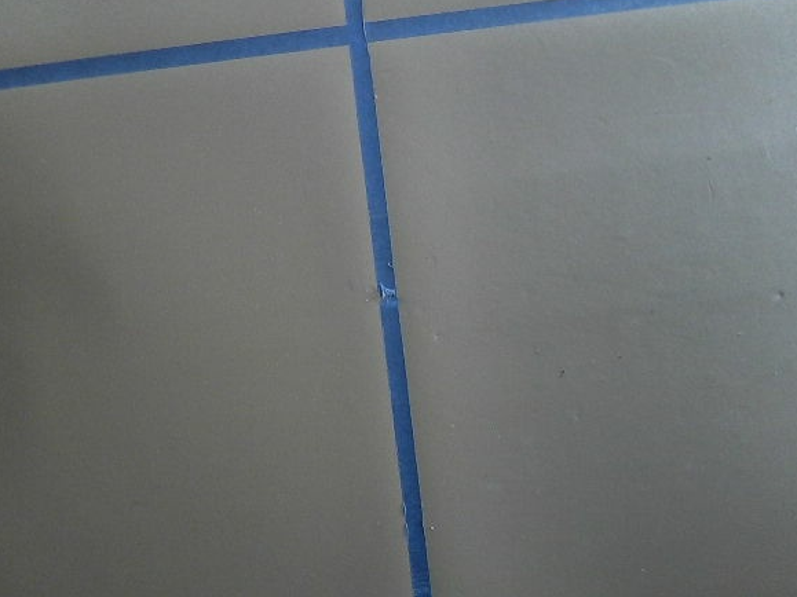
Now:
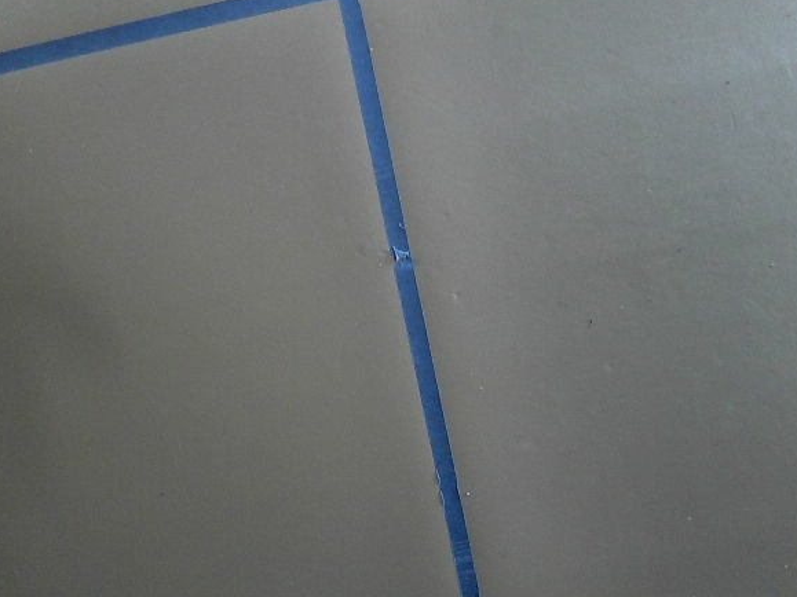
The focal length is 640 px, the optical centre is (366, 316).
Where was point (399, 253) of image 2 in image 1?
[386, 291]
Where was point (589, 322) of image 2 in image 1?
[561, 372]
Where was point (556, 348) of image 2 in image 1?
[528, 395]
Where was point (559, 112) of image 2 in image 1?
[548, 171]
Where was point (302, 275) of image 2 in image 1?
[291, 303]
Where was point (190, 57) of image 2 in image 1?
[204, 87]
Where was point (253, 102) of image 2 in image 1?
[260, 135]
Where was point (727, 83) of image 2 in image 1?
[709, 158]
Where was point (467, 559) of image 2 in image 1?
[425, 591]
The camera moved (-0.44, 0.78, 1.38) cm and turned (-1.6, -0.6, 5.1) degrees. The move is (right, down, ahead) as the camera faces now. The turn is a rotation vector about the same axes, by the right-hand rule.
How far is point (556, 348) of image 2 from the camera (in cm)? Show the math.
Match in image 1: (528, 395)
Lens distortion: small
With the camera's turn undone = (528, 395) rotated by (1.6, 0.6, -5.1) degrees = (540, 362)
Parallax in x = 540 - 556 = -16 px
Pixels from centre = 540 - 366 = 174 px
Depth = (focal length * move right - pixels from centre * move ahead) / parallax = (640 * (-0.44) - 174 * 1.38) / (-16) = (-281.6 - 240.12) / (-16) = -521.72 / (-16) = 32.6 cm
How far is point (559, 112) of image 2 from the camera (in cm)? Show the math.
Match in image 1: (548, 171)
Lens distortion: small
With the camera's turn undone = (548, 171) rotated by (1.6, 0.6, -5.1) degrees = (542, 136)
Parallax in y = 136 - 112 = 24 px
Pixels from centre = 136 - 316 = -180 px
Depth = (focal length * move down - pixels from centre * move ahead) / parallax = (640 * 0.78 - (-180) * 1.38) / 24 = (499.2 - (-248.4)) / 24 = 747.6 / 24 = 31.2 cm
